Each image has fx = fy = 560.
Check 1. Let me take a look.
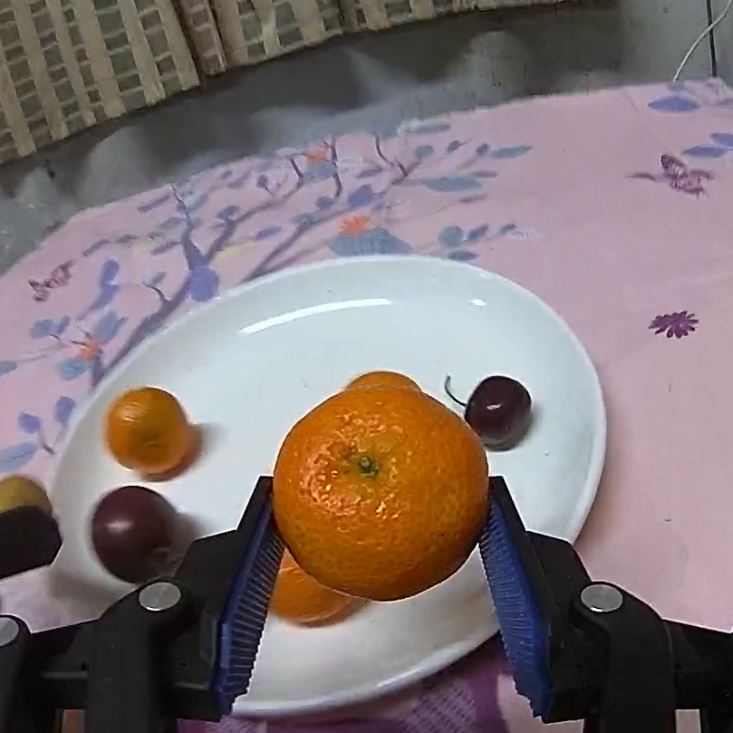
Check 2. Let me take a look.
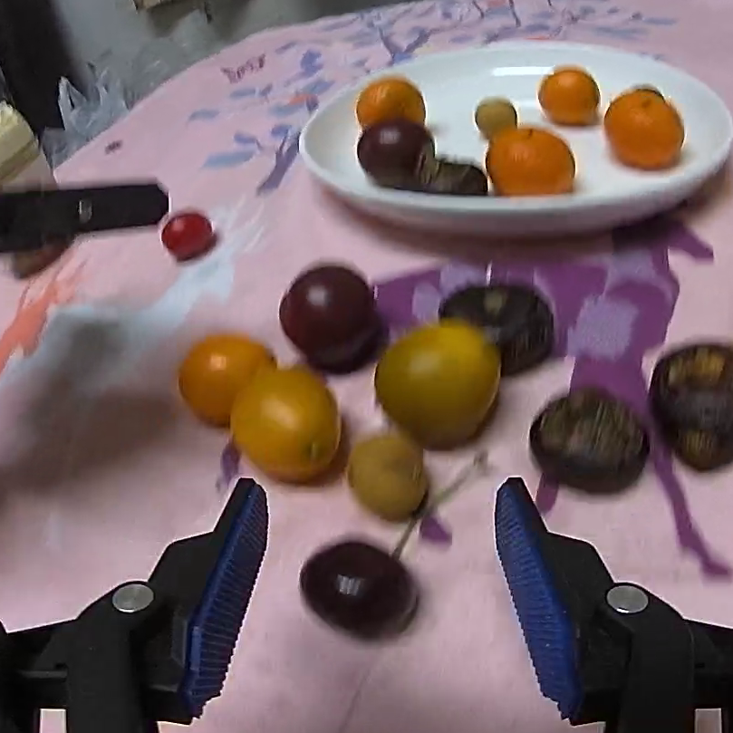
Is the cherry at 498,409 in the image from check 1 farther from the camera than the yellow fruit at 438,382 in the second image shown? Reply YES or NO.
YES
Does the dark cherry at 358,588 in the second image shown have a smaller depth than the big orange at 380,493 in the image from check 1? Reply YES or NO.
NO
